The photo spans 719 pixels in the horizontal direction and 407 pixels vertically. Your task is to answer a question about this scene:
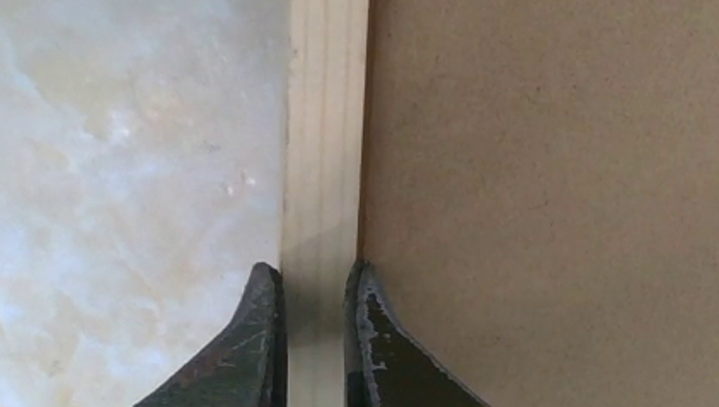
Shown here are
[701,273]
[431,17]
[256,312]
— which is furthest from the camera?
[701,273]

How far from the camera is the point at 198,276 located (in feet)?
0.71

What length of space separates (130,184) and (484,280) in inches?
4.08

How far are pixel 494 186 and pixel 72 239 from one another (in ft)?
0.40

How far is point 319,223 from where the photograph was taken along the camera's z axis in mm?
140

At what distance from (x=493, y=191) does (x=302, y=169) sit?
7.5cm

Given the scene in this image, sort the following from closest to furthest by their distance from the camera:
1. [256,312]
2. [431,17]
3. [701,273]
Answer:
[256,312] < [431,17] < [701,273]

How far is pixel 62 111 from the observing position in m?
0.20

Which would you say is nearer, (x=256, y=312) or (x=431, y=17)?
(x=256, y=312)

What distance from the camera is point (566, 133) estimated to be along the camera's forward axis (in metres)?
0.20

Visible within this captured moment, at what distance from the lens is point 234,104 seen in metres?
0.20

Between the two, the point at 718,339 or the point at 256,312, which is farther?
the point at 718,339

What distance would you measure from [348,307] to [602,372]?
0.12 m

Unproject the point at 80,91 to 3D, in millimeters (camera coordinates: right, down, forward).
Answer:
(-78, -32, 204)

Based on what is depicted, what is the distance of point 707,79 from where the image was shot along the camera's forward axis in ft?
0.64

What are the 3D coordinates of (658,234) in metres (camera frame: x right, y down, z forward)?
(0.082, 0.008, 0.203)

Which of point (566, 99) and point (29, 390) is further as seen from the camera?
point (29, 390)

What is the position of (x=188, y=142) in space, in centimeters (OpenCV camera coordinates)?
(-4.9, -1.7, 20.8)

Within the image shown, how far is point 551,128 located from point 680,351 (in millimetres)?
76

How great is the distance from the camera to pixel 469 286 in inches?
8.01

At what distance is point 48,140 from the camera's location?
20.7cm

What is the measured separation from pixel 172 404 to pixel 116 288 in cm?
14.7

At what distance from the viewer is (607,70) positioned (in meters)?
0.19
